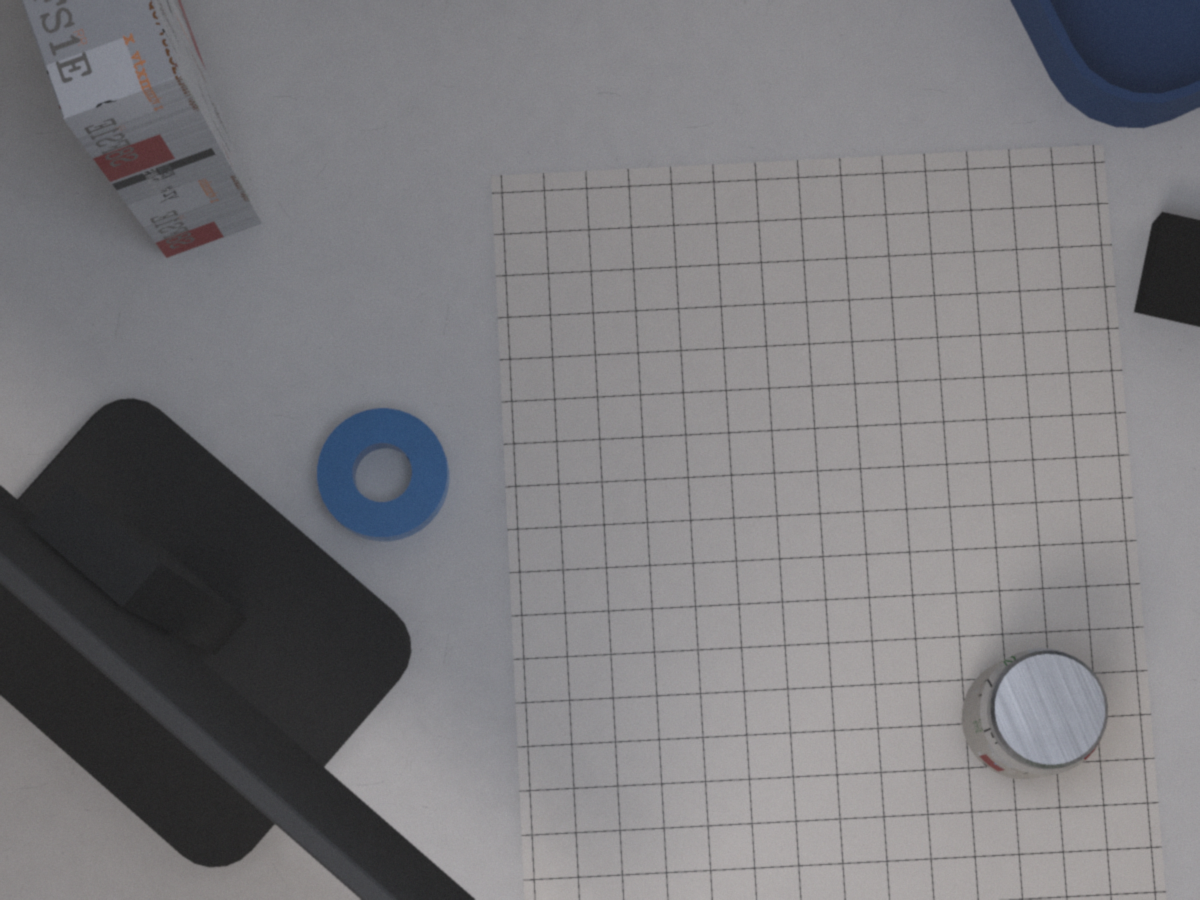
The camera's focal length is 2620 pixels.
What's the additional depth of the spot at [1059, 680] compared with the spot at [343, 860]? 1.4ft
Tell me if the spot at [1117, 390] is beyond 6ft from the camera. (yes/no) No
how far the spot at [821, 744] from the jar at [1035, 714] 0.5ft
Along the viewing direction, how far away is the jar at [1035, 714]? 4.3ft
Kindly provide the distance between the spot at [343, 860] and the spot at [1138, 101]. 2.4ft
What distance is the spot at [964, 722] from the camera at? 4.5ft
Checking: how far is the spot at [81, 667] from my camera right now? 4.6ft
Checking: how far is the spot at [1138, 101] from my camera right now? 4.6ft
